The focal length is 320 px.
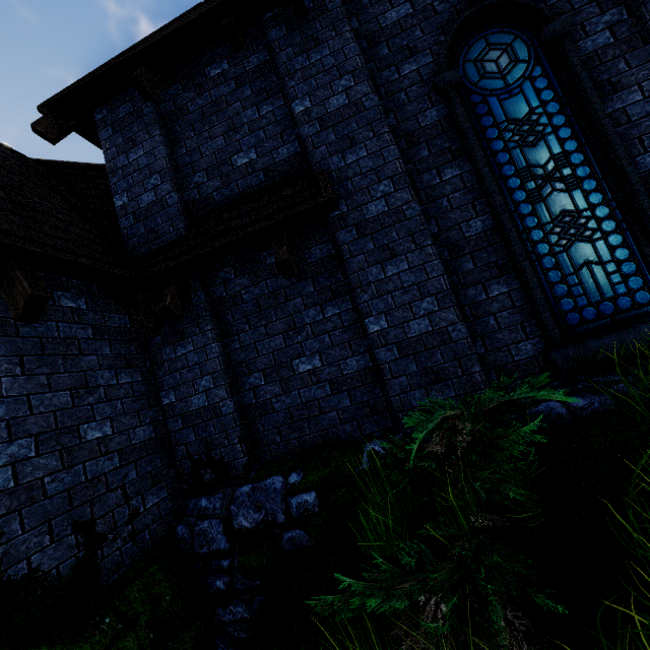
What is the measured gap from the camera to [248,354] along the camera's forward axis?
14.1 feet

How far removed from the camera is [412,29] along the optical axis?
4141mm

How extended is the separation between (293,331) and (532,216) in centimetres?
310

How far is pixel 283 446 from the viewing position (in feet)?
13.4

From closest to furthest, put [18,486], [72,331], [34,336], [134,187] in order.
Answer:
[18,486] → [34,336] → [72,331] → [134,187]

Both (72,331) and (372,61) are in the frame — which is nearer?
(72,331)

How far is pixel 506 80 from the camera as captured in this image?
3.87 m

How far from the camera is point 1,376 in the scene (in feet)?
9.32

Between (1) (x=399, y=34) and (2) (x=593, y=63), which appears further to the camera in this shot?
(1) (x=399, y=34)

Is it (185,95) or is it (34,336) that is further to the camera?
(185,95)

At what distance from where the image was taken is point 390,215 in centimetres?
381

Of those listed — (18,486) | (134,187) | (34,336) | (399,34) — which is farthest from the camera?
(134,187)

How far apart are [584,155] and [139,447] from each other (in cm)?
615

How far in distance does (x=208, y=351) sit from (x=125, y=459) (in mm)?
1500

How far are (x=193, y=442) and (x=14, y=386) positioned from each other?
1.91m

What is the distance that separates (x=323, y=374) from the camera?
160 inches

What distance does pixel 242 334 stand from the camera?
14.2 ft

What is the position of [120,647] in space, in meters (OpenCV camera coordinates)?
(-1.63, 2.56, 2.58)

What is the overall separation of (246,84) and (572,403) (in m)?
5.64

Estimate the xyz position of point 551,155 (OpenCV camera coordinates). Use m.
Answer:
(2.58, -1.92, 3.69)

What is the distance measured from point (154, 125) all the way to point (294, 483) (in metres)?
5.19

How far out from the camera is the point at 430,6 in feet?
13.5

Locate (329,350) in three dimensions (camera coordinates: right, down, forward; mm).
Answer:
(57, 323, 4059)
